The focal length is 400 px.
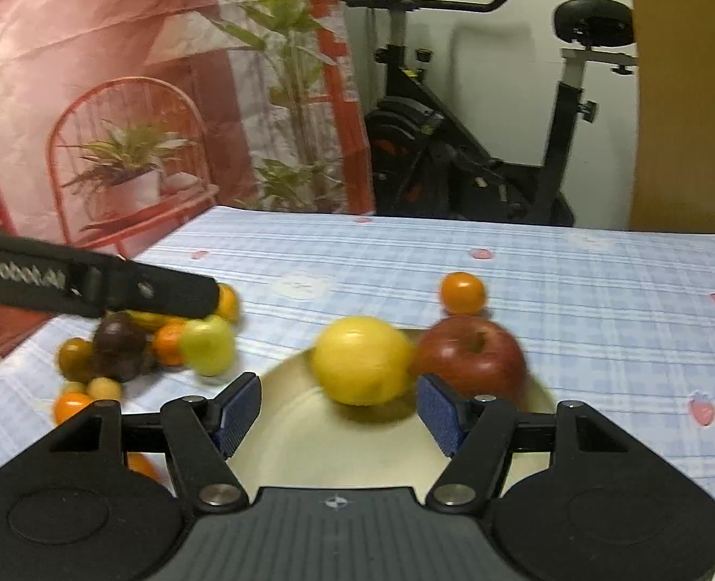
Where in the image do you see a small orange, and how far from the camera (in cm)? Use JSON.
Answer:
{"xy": [463, 293], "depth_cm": 30.1}

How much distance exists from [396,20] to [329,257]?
97.5 cm

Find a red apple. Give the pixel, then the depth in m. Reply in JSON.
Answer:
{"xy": [473, 357], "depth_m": 0.194}

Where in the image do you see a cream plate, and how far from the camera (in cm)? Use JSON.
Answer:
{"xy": [318, 442], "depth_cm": 21.6}

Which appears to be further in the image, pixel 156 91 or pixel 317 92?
pixel 317 92

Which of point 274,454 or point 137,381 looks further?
point 137,381

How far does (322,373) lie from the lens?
0.230 m

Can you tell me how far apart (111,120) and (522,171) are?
1.042m

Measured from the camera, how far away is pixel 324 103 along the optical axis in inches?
41.91

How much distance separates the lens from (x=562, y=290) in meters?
0.327

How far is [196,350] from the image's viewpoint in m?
0.273

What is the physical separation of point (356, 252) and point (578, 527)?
40.3 cm

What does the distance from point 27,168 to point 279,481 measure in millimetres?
878

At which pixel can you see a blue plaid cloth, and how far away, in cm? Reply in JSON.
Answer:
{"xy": [607, 303], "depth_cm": 30.0}

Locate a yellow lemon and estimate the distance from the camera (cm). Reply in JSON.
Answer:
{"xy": [361, 367], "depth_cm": 22.0}

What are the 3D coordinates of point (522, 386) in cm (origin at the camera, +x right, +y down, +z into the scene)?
(8.6, 5.0, 19.2)

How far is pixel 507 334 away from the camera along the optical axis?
0.205 meters

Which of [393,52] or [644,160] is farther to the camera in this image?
[393,52]

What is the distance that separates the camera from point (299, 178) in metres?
1.105

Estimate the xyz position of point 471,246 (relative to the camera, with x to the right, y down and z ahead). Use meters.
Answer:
(0.123, -0.047, 0.420)

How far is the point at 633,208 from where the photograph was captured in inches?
19.49

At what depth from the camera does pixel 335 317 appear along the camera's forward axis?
33.4cm
